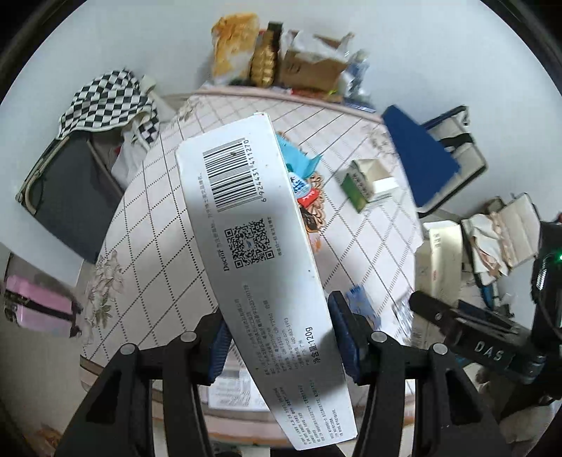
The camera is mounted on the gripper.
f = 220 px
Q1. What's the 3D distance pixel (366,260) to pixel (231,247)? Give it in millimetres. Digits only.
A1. 423

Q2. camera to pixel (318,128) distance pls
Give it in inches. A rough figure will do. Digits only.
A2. 25

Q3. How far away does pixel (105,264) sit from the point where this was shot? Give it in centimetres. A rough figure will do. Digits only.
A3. 35

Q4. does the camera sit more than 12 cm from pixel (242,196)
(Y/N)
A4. N

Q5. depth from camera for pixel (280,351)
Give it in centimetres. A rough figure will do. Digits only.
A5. 9

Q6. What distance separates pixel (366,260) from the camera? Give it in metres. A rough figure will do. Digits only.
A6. 0.45

